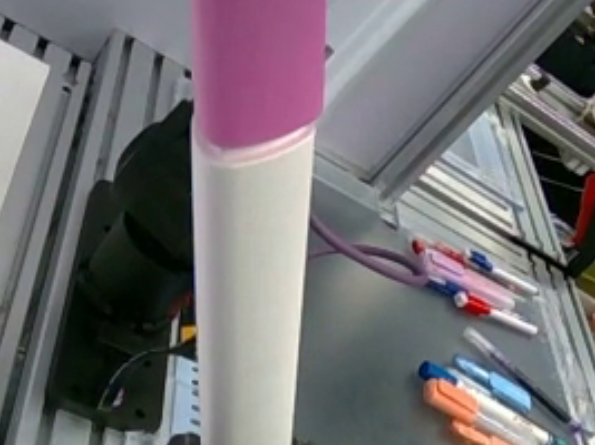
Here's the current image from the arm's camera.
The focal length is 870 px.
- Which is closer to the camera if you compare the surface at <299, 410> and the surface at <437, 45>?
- That's the surface at <299, 410>.
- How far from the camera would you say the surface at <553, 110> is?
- It's roughly 1349 millimetres from the lens.
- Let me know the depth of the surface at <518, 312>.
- I'd estimate 887 millimetres.
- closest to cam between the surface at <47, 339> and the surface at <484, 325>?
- The surface at <47, 339> is in front.
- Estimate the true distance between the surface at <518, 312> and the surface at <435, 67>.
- Somewhere around 262 millimetres.
